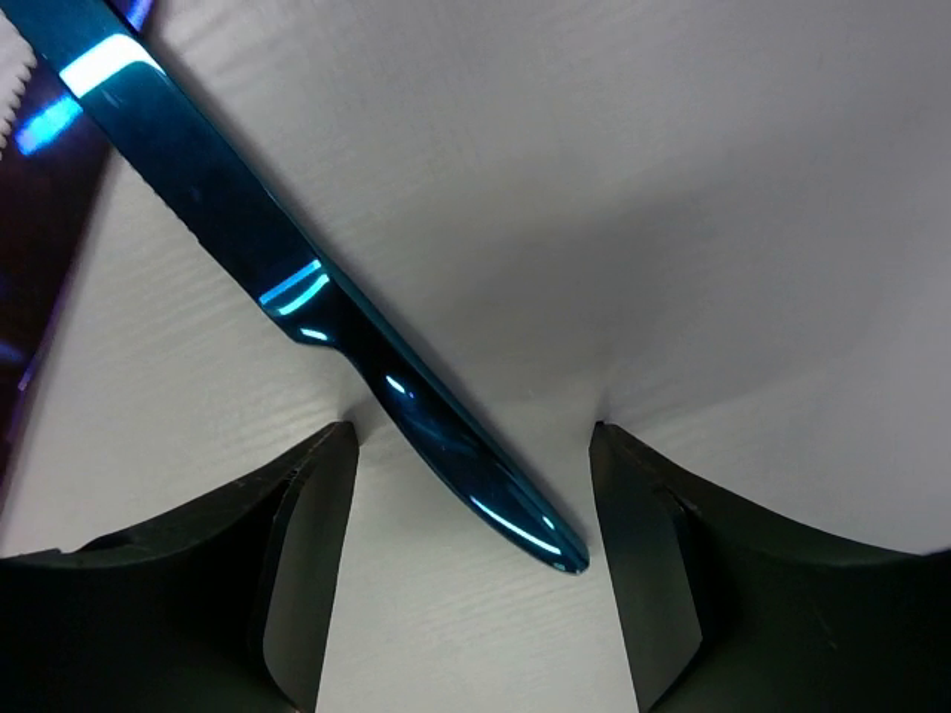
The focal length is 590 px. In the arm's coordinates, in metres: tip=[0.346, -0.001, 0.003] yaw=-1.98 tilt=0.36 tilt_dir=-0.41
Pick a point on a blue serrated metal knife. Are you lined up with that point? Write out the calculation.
Blue serrated metal knife: at (121, 82)
Where the gripper would land: (470, 435)
Error right in the image: about -0.064 m
Error up in the image: about 0.084 m
Image right, in the arm's axes = (cos(yaw), sin(yaw)) = (cos(-1.98), sin(-1.98)) = (-0.398, -0.917)
Image up, in the arm's axes = (-sin(yaw), cos(yaw)) = (0.917, -0.398)
Move = error right * image right + error up * image up = -0.064 * (-0.398, -0.917) + 0.084 * (0.917, -0.398) = (0.103, 0.025) m
Goal = tip + move = (0.346, -0.001) + (0.103, 0.025) = (0.449, 0.024) m
Distance to move = sqrt(0.103^2 + 0.025^2) = 0.106 m
Lined up (within 0.02 m)? 0.106 >= 0.02, so no
